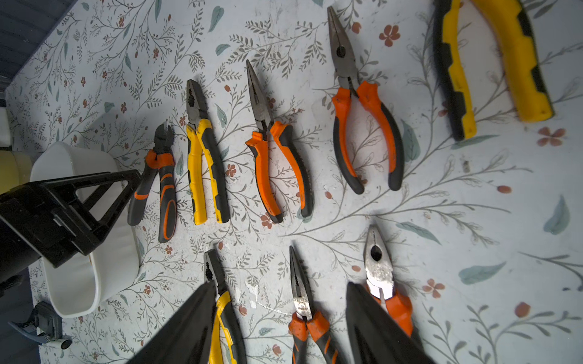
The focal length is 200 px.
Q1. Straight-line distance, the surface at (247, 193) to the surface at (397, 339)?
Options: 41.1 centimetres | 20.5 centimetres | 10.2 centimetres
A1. 20.5 centimetres

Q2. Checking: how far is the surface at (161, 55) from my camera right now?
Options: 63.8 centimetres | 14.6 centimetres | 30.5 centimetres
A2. 30.5 centimetres

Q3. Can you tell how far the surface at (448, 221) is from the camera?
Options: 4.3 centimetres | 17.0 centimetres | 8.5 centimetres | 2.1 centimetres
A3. 17.0 centimetres

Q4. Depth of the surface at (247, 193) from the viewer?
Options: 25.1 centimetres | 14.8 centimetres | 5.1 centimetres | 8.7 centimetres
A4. 25.1 centimetres

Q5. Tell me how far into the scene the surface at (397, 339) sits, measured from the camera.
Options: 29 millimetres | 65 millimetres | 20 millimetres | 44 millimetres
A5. 65 millimetres

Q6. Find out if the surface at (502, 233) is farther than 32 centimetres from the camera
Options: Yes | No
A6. No

